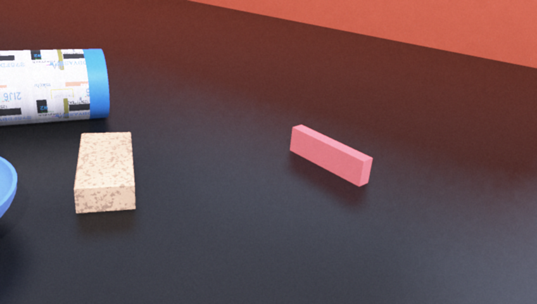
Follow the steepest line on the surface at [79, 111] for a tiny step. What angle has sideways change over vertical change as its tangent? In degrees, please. 31°
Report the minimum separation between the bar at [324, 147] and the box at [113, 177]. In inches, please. 5 inches
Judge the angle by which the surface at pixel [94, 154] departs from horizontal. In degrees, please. 0°
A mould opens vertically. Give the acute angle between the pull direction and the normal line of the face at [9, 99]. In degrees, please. 89°
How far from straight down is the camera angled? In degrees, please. 65°
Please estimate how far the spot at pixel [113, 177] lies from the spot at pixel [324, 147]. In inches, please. 6 inches
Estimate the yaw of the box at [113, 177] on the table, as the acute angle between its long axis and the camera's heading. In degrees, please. 18°
